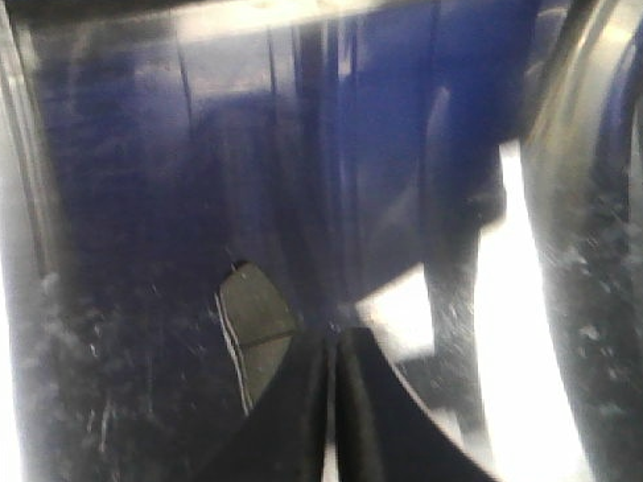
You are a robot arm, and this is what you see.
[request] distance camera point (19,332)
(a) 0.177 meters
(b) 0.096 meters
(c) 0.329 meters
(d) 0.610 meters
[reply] c
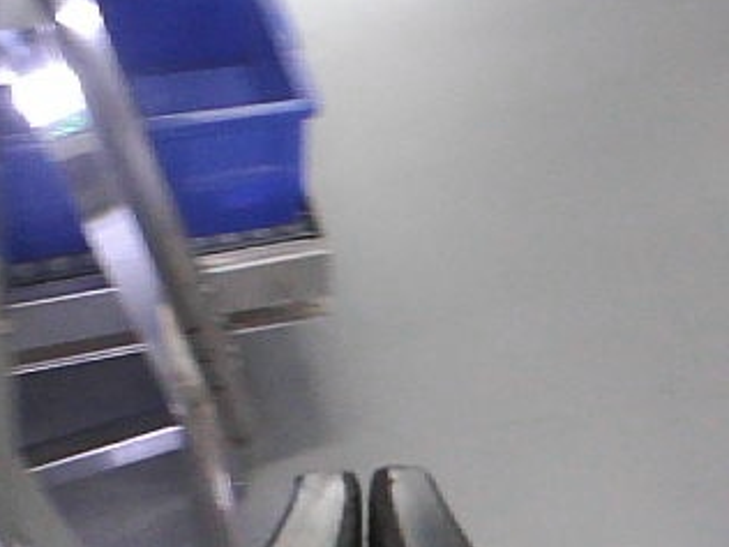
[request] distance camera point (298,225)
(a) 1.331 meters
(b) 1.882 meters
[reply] a
